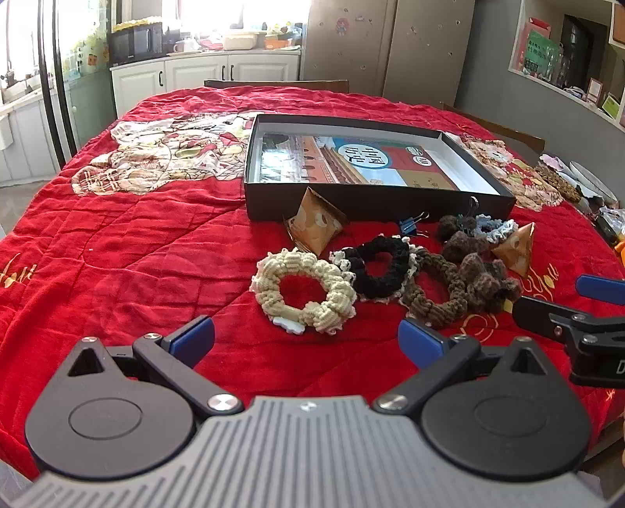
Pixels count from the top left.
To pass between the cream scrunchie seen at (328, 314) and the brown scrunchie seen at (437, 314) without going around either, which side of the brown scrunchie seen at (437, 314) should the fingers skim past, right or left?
left
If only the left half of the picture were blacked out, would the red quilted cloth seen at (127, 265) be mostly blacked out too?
yes
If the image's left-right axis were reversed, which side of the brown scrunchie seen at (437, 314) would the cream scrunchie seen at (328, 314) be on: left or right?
right
